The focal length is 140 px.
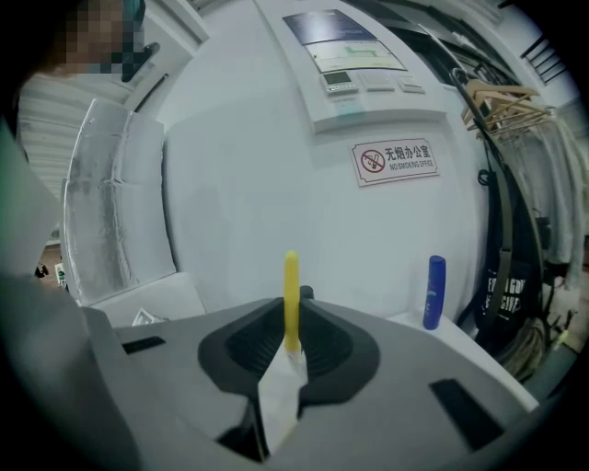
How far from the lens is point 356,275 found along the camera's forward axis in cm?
33.7

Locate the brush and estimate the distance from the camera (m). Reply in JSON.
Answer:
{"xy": [291, 290], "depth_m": 0.102}

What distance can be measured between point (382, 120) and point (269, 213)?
1.368 feet

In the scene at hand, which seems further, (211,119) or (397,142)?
(211,119)

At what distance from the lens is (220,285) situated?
411 millimetres

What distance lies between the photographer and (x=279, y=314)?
0.318ft

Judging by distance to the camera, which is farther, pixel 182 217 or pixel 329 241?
pixel 182 217

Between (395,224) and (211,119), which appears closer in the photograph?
(395,224)

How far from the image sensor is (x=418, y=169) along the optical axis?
285mm

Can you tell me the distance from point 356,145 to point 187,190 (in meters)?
0.566

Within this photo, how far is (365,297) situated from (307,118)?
528 mm

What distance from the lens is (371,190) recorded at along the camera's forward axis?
1.044 feet

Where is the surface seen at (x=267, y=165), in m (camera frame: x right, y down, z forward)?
(-0.081, -0.190, 0.359)

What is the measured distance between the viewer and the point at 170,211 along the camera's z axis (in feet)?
1.425

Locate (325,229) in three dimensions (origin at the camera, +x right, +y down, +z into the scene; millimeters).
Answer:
(73, -9, 345)

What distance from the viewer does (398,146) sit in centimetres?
29.2

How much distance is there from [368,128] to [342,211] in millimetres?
251

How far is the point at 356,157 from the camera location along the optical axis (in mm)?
318
